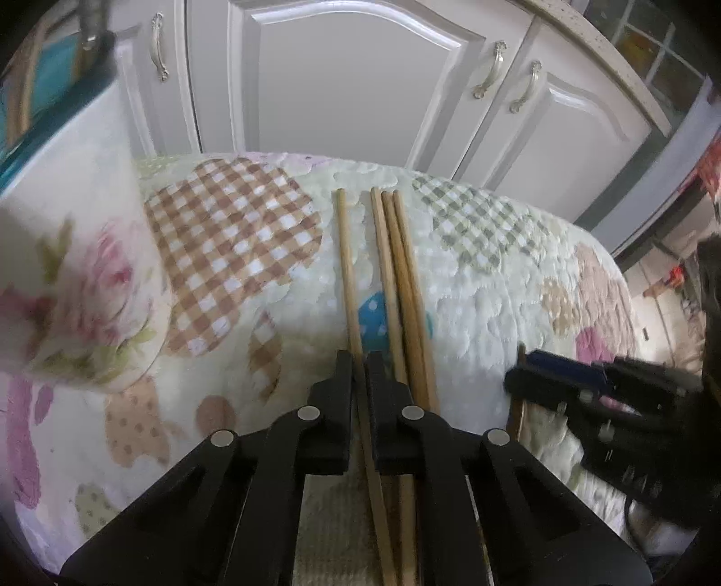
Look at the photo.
Prompt: dist the spot at pixel (150, 288) to the spot at pixel (485, 300) in metres? Number only.
Response: 0.179

Prompt: Say the depth of the spot at pixel (126, 264). Report lengths in metres. Number only.
Response: 0.071

Prompt: Judge whether the spot at pixel (485, 300) lies more than 0.069 m away from the camera.
Response: yep

Prompt: Which is more close to camera, the spot at pixel (291, 226) or the spot at pixel (317, 410)?
Response: spot at pixel (317, 410)

Prompt: Which is closer: the spot at pixel (427, 240), the spot at pixel (412, 515)?
Response: spot at pixel (412, 515)

Prompt: How far is the spot at pixel (150, 288) from me, looking through this camera in metres? Number only.
Response: 0.094

